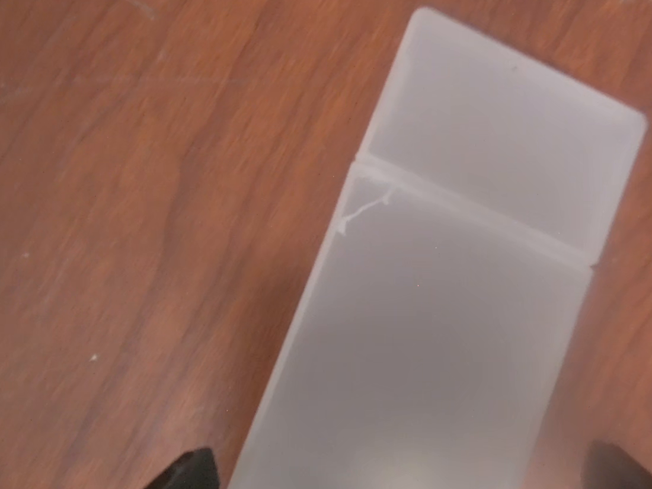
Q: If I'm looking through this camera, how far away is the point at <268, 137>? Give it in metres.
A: roughly 0.129 m
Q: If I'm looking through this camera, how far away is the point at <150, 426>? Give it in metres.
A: roughly 0.132 m
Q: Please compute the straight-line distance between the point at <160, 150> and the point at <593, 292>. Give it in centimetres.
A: roughly 14.3 cm
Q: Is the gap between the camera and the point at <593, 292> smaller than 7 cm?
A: nope
